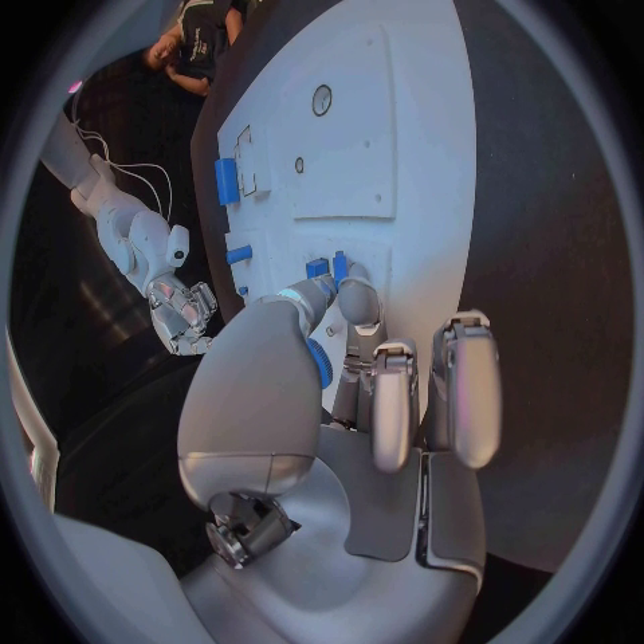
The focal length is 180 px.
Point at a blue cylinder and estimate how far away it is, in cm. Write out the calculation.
Pixel: (226, 179)
Opposite edges: (224, 158), (229, 205)
Size in the image = √((229 − 224)² + (205 − 158)²) = 47 px
Physical size ≈ 6.3 cm
Depth = focal length × physical size ÷ size in the image = 180 × 6.3 ÷ 47 = 24.1 cm
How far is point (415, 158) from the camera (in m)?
0.09
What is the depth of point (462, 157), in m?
0.07
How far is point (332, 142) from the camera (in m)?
0.12
